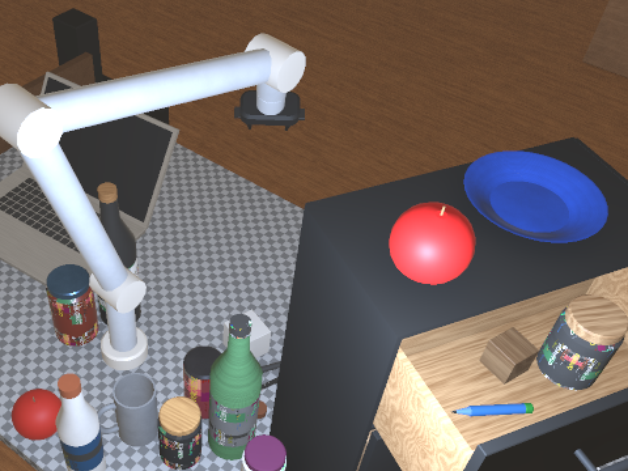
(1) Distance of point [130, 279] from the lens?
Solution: 110 centimeters
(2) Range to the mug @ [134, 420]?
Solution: 107 centimeters
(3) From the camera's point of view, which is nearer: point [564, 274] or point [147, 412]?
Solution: point [564, 274]
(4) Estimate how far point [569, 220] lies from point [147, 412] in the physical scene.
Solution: 65 centimeters
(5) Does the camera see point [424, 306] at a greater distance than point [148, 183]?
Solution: no
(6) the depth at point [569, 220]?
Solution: 85 centimeters
